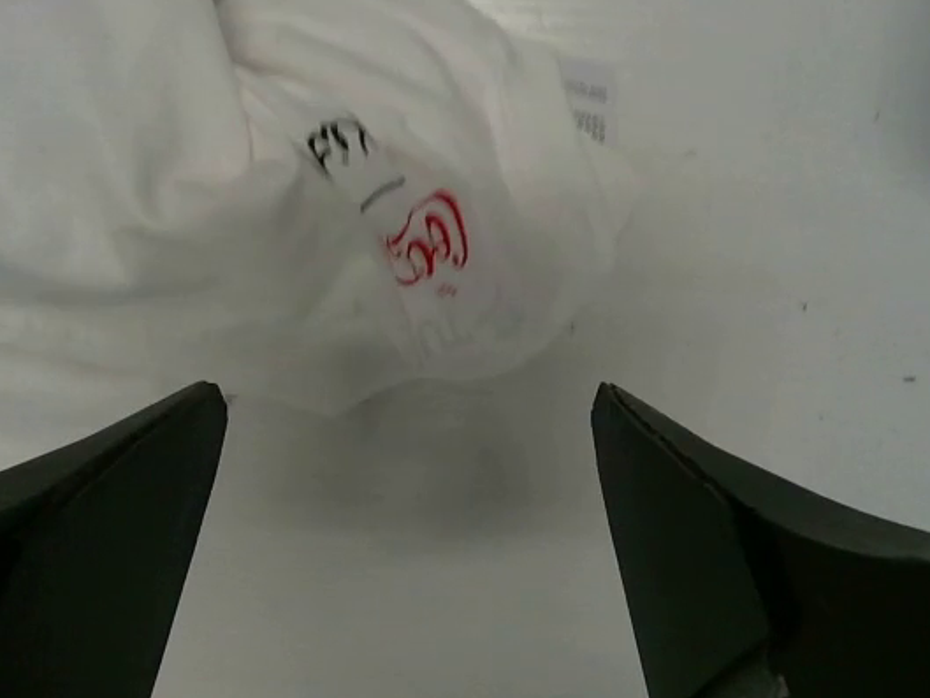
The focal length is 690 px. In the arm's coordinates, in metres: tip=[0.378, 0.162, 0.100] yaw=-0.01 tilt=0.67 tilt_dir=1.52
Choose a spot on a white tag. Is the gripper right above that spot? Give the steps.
White tag: at (586, 99)
Going straight down, the gripper lands at: (409, 320)
Gap right in the picture ≈ 0.055 m
Gap up in the picture ≈ 0.072 m
Picture right, in the arm's axes = (cos(yaw), sin(yaw)) = (cos(-0.01), sin(-0.01)) = (1.000, -0.010)
Picture up, in the arm's axes = (-sin(yaw), cos(yaw)) = (0.010, 1.000)
Move = gap right × picture right + gap up × picture up = 0.055 × (1.000, -0.010) + 0.072 × (0.010, 1.000) = (0.056, 0.071) m
Goal = tip + move = (0.378, 0.162) + (0.056, 0.071) = (0.434, 0.233) m
Distance to move = √(0.056² + 0.071²) = 0.090 m
Lined up (within 0.02 m)? 0.090 ≥ 0.02, so no
